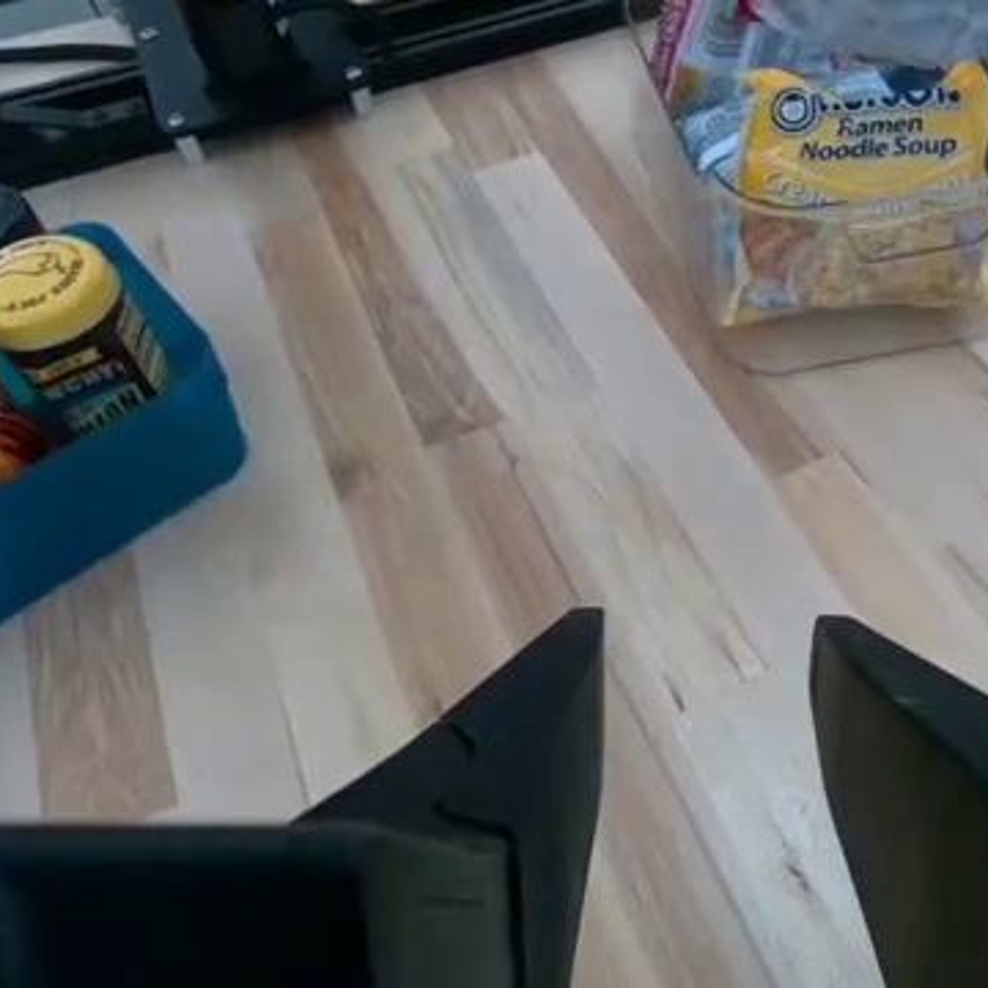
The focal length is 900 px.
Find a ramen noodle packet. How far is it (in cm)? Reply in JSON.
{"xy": [852, 141], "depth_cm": 39.5}
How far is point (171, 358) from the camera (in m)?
0.374
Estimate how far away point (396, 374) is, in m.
0.436
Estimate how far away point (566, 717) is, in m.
0.076
